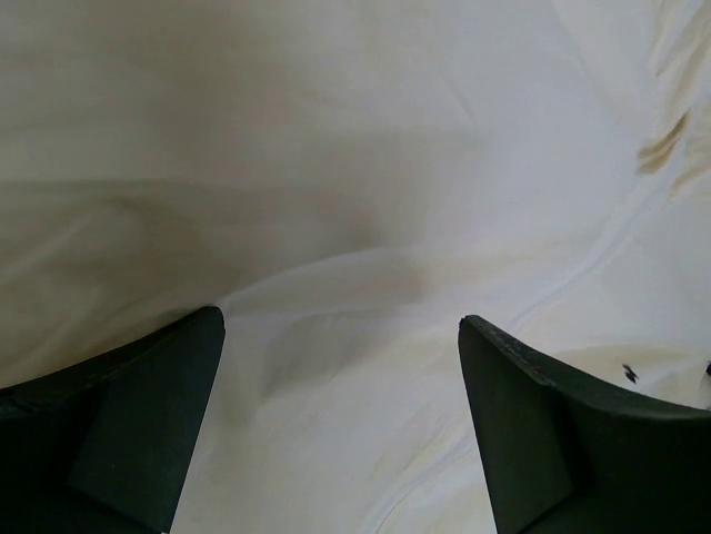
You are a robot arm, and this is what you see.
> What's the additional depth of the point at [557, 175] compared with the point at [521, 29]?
5 cm
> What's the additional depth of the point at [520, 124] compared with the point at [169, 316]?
5 cm
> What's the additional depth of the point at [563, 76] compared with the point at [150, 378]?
10 cm
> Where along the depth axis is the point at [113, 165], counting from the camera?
12 cm
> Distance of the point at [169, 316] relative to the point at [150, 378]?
5 cm
